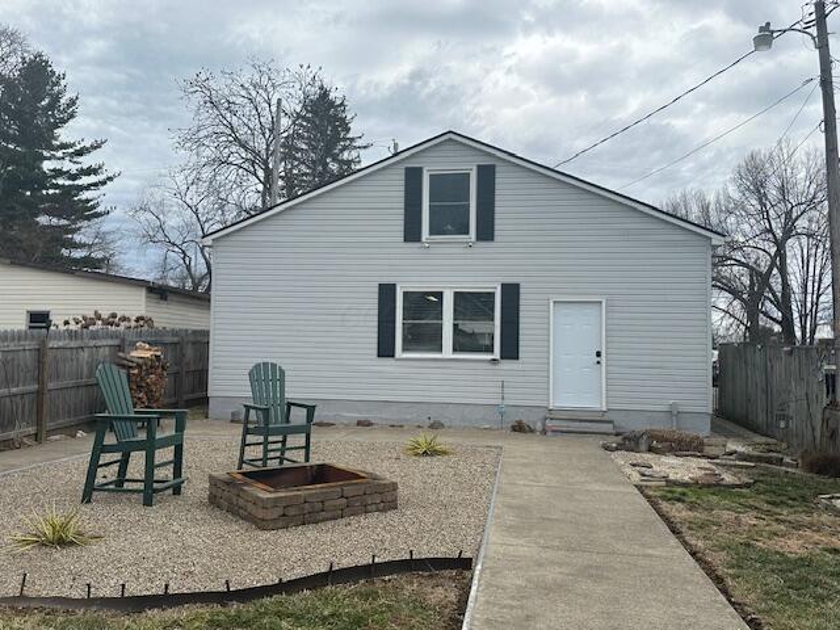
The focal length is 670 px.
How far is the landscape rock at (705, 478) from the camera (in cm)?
672.3
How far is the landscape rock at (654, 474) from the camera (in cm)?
697.9
